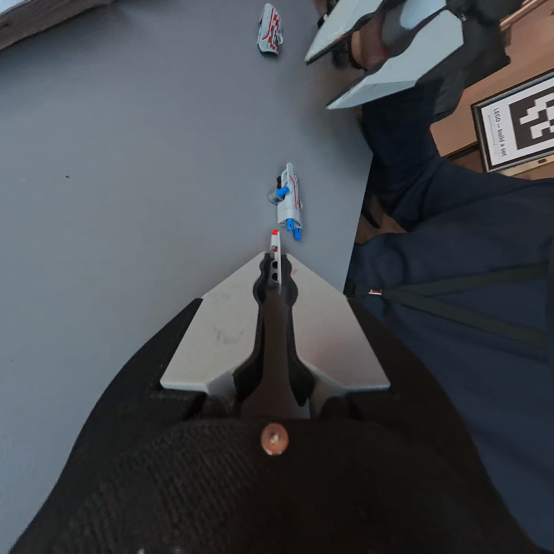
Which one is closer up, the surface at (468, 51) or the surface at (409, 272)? The surface at (468, 51)
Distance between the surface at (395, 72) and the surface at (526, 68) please Around 514.4 cm
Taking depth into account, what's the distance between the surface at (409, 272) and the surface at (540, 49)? Around 536.4 cm
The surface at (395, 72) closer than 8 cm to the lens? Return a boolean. False
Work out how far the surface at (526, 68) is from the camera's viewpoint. Around 311.4 cm
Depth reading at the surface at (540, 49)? Around 312.2 cm
